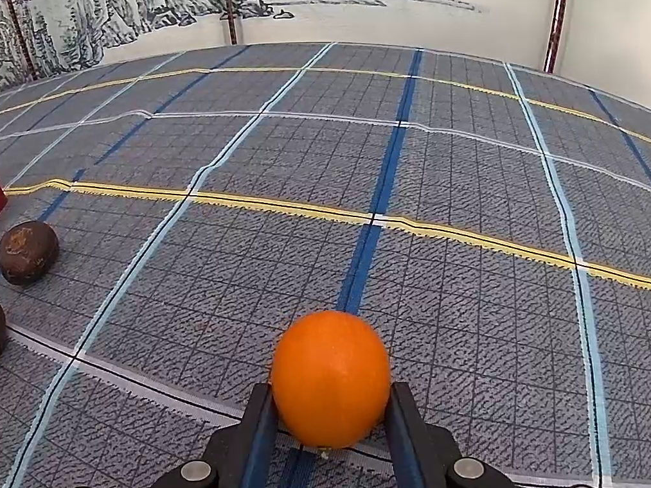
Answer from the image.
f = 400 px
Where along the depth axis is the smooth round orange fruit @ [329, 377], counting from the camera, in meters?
0.100 m
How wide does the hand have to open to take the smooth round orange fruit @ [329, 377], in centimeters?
3.3 cm
